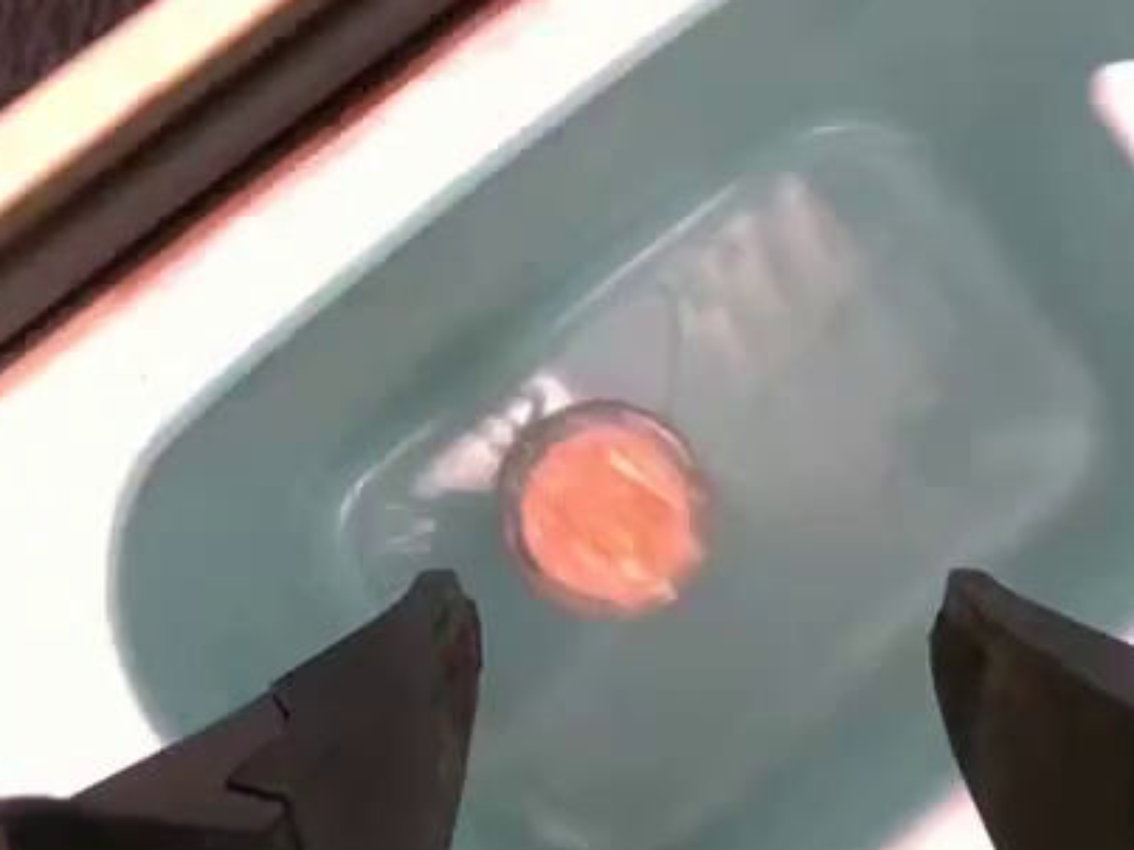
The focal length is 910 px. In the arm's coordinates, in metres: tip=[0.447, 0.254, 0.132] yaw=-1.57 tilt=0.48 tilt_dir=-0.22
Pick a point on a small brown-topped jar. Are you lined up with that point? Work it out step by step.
Small brown-topped jar: pixel (612, 508)
Going straight down, the gripper lands at: (652, 606)
Offset right in the image ≈ -0.008 m
Offset up in the image ≈ 0.016 m
Image right, in the arm's axes = (cos(yaw), sin(yaw)) = (cos(-1.57), sin(-1.57)) = (0.001, -1.000)
Image up, in the arm's axes = (-sin(yaw), cos(yaw)) = (1.000, 0.001)
Move = offset right × image right + offset up × image up = -0.008 × (0.001, -1.000) + 0.016 × (1.000, 0.001) = (0.016, 0.008) m
Target = tip + move = (0.447, 0.254) + (0.016, 0.008) = (0.463, 0.262) m
Distance to move = √(0.016² + 0.008²) = 0.018 m
Lined up (within 0.02 m)? 0.018 < 0.02, so yes
